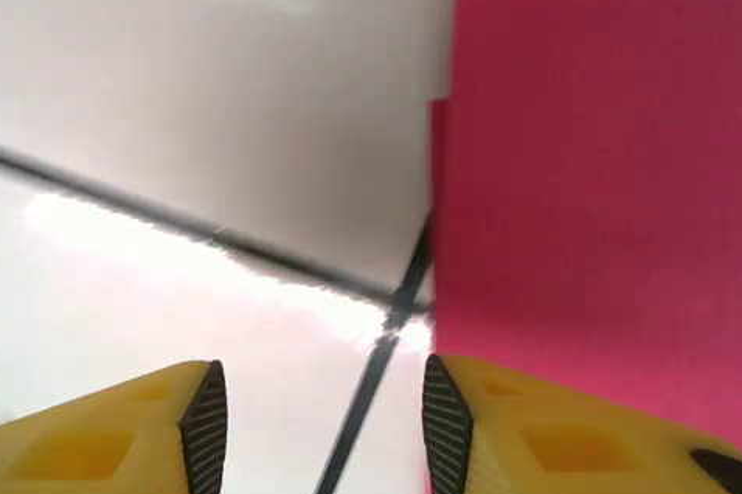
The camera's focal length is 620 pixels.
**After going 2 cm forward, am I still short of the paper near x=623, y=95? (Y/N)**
Y

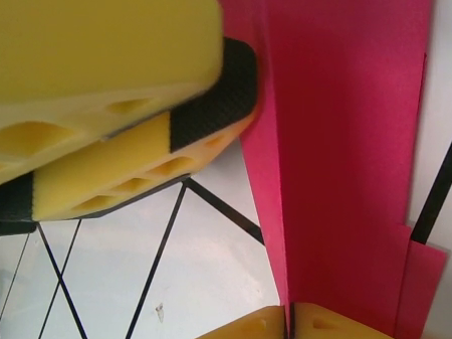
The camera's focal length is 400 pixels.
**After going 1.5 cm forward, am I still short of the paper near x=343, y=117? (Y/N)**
Y

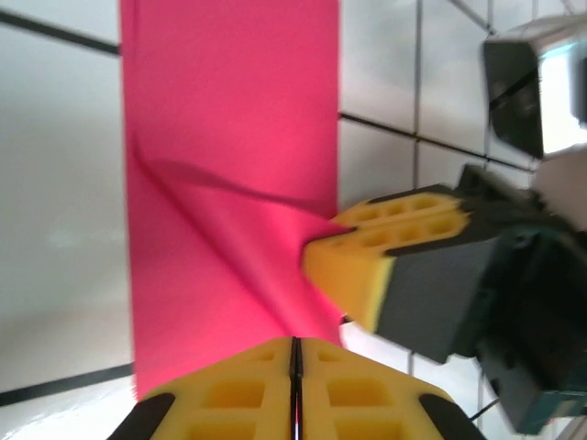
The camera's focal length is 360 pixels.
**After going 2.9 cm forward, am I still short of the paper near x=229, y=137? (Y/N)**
Y

